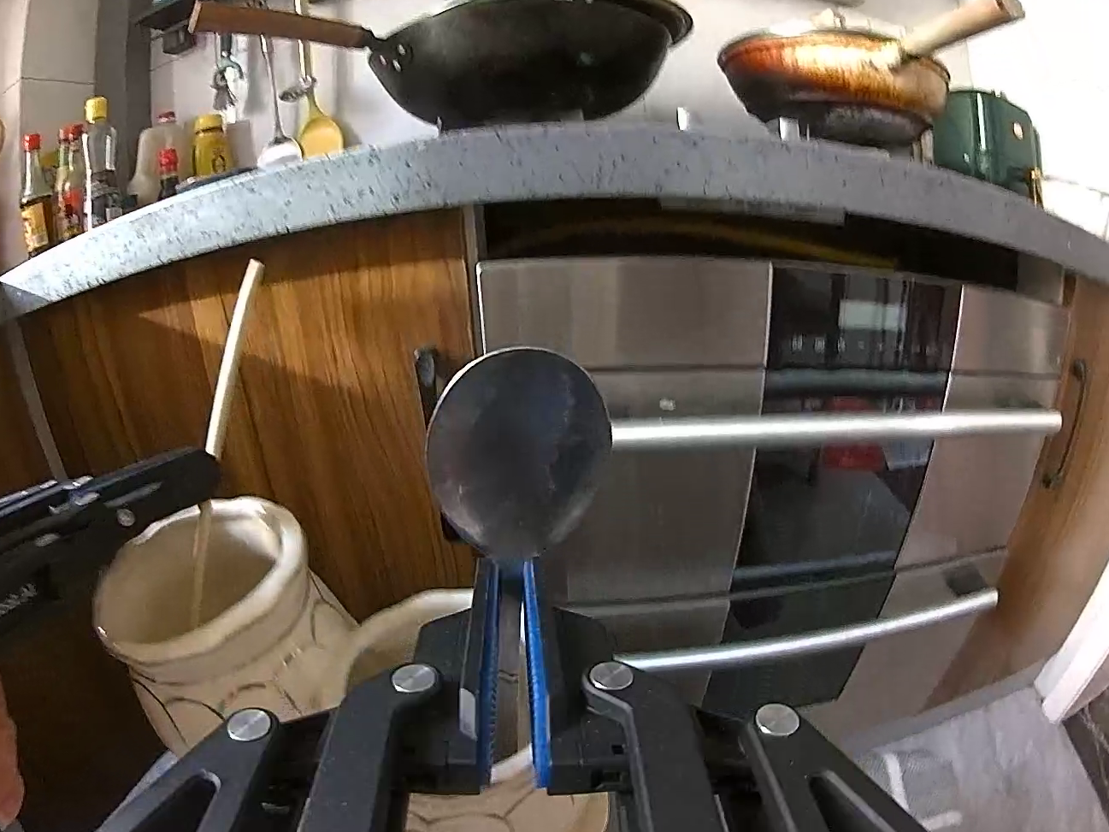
With the gripper opened to 11cm, will the metal spoon seen at (519, 433) fit between the fingers? True or false?

True

Tell which is farther away: the metal spoon seen at (519, 433) or the yellow utensil seen at (320, 137).

yellow utensil

